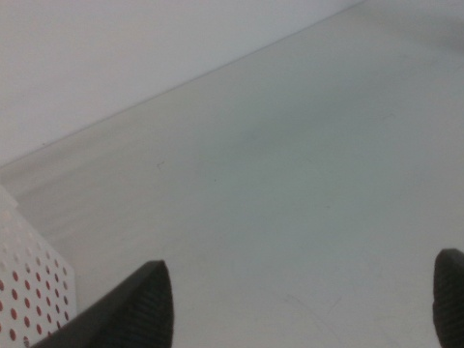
do i go right to grab the bin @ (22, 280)?
(A) Yes
(B) No
Answer:
(B)
Suppose you drive the end effector forward by 400 millimeters. Would you still come up short of the bin?
(A) No
(B) Yes
Answer:
(A)
